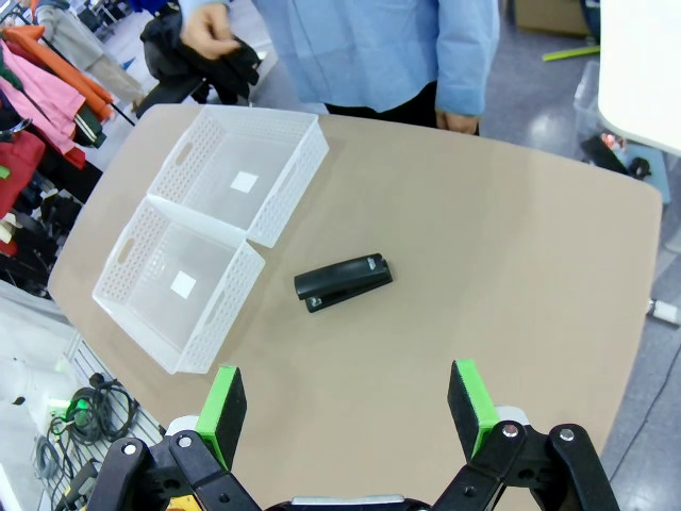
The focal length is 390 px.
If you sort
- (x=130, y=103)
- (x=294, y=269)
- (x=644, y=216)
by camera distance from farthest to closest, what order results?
(x=130, y=103) → (x=294, y=269) → (x=644, y=216)

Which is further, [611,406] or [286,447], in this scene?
[286,447]

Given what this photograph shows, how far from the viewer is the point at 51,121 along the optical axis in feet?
4.513

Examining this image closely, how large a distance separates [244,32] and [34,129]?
6.743ft

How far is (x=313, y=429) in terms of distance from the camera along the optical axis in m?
0.448

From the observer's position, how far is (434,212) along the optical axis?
501mm

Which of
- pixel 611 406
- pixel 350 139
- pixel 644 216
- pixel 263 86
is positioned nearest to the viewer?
pixel 611 406

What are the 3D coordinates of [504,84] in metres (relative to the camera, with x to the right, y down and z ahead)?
(0.814, -0.892, 1.664)

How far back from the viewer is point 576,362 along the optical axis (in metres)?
0.365

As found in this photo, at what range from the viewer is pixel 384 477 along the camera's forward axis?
0.395 metres

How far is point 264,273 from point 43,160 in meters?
1.653

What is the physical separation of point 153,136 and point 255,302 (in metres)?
0.613

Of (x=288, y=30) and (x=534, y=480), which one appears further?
(x=288, y=30)

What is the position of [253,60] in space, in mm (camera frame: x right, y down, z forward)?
(-587, -1359, 2291)

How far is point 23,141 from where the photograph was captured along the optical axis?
0.476 meters

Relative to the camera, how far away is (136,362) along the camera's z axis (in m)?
0.599

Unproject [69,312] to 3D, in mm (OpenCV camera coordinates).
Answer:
(-635, 114, 740)

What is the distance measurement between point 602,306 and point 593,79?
156.7 cm

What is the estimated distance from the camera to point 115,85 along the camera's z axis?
2515 millimetres

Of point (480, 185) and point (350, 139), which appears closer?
point (480, 185)

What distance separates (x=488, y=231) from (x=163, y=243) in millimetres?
566

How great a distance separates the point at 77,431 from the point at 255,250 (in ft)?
2.241

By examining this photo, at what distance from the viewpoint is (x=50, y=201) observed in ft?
9.254
